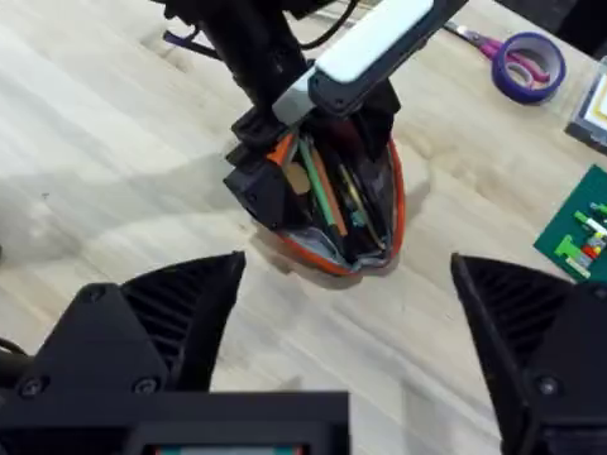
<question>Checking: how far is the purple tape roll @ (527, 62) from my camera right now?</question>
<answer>Estimated at 63.8 centimetres.</answer>
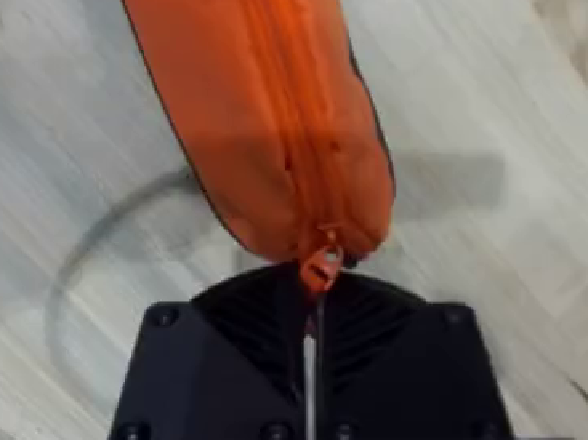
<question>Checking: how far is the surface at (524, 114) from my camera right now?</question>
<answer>Estimated at 31.4 centimetres.</answer>
